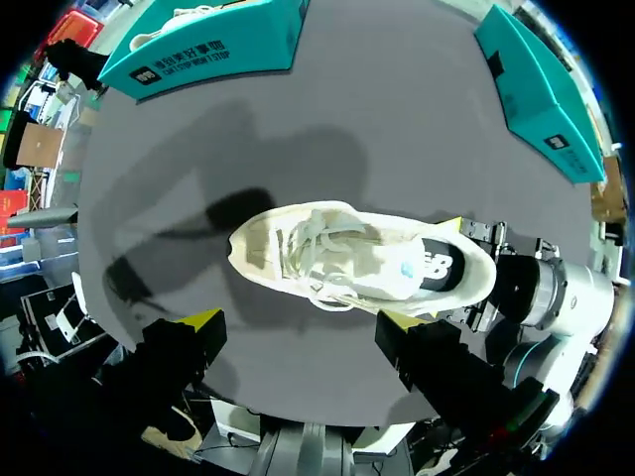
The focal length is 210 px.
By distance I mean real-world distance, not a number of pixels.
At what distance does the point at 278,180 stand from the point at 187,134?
18.7cm

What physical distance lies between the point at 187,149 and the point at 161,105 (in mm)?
152

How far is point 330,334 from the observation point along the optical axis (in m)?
0.275

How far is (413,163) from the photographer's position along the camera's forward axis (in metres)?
0.244

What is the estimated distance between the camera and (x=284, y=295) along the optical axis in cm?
27.7

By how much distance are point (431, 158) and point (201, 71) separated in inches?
15.17

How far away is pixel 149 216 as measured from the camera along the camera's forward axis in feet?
0.956

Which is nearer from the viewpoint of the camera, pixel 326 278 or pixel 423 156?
pixel 326 278

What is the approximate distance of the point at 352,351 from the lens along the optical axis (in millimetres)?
274

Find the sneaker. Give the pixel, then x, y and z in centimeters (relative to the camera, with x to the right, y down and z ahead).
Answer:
[347,261], at (3.5, 2.2, 19.4)

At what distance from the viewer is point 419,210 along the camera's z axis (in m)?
0.249

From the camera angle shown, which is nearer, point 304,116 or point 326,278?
point 326,278

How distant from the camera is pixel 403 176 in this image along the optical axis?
0.247 m

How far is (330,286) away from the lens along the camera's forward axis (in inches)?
7.73

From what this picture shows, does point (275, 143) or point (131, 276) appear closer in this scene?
point (275, 143)

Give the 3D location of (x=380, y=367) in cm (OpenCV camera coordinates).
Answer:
(11.0, 20.5, 27.3)

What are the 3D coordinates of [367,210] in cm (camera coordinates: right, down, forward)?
(7.2, -3.3, 25.6)

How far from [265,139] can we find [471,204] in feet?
1.018
